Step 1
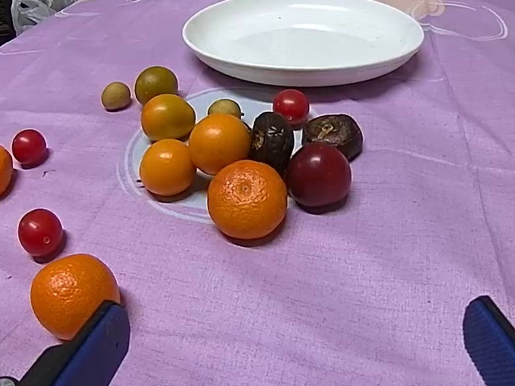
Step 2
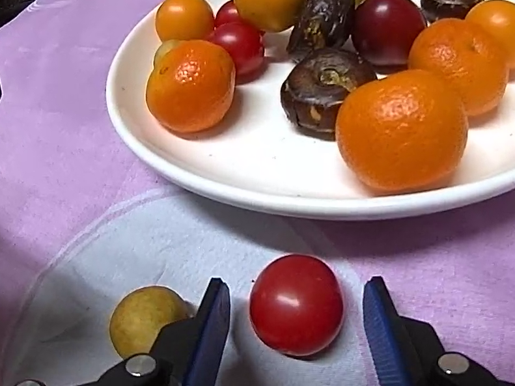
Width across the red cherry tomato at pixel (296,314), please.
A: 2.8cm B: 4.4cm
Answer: A
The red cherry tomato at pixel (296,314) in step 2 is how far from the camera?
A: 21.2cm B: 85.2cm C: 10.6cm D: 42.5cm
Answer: C
